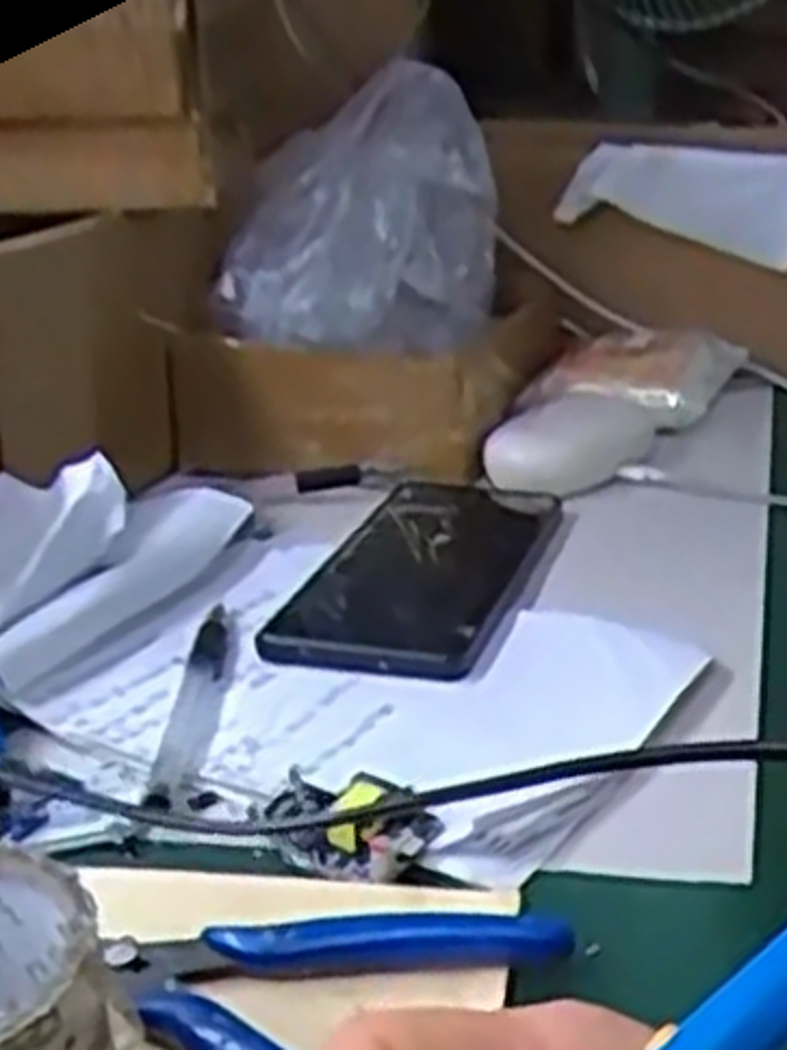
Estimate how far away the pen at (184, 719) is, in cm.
48.4
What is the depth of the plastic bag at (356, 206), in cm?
71.5
